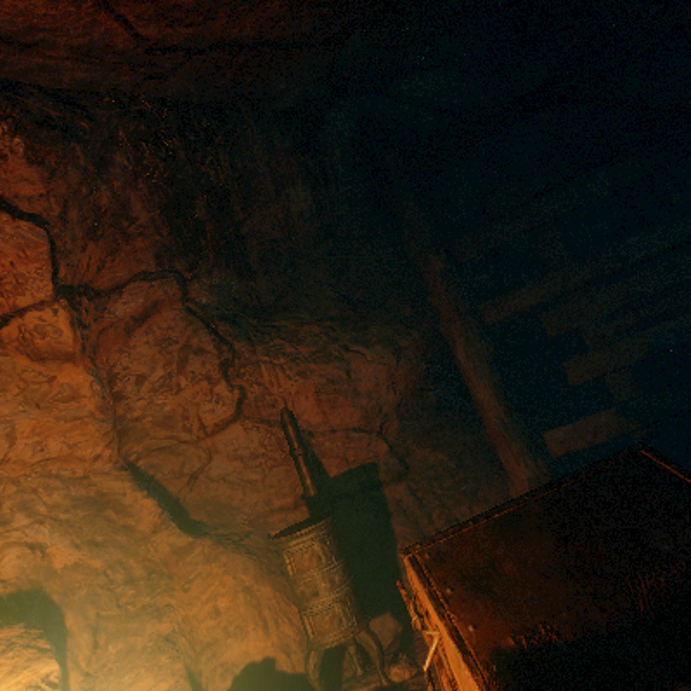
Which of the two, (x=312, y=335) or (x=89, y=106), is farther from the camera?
(x=312, y=335)

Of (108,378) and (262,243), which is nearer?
(108,378)

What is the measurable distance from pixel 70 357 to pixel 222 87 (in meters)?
2.76

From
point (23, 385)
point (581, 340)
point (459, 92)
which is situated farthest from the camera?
point (581, 340)

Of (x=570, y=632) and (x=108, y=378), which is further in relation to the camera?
(x=108, y=378)

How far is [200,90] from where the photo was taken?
4.84 metres

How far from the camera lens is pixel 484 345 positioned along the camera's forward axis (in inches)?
214

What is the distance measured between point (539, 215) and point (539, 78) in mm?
1627

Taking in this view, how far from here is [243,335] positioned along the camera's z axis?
19.4 feet

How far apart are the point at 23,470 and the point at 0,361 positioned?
981 mm

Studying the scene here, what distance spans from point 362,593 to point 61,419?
3.21 meters

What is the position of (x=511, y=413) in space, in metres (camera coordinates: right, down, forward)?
(1.55, 0.59, 5.35)

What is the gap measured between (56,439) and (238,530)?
6.44 ft

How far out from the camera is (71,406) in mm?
4967

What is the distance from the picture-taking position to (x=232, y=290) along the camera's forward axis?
20.8 ft

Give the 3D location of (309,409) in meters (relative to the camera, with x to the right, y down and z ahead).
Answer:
(-0.38, 0.63, 5.91)

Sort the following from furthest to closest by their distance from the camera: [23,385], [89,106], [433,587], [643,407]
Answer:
[643,407] > [23,385] > [89,106] > [433,587]

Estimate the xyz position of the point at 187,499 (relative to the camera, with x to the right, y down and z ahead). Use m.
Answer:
(-1.65, 1.56, 6.04)

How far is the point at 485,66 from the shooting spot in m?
5.94

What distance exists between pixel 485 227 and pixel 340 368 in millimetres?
2101

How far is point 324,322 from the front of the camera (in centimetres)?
630

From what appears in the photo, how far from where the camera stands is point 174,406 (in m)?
5.71

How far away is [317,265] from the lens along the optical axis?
6513 millimetres
